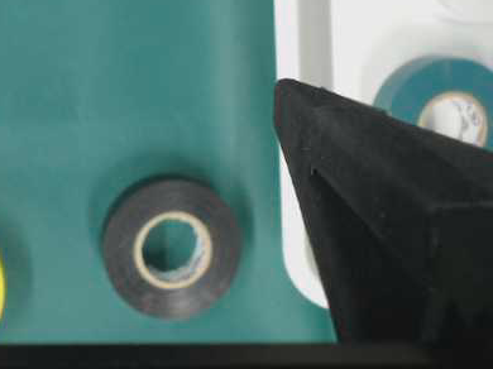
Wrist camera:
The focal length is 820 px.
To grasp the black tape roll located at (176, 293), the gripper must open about 7cm.
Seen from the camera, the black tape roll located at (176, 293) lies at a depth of 39cm.
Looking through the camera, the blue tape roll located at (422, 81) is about 40cm away.
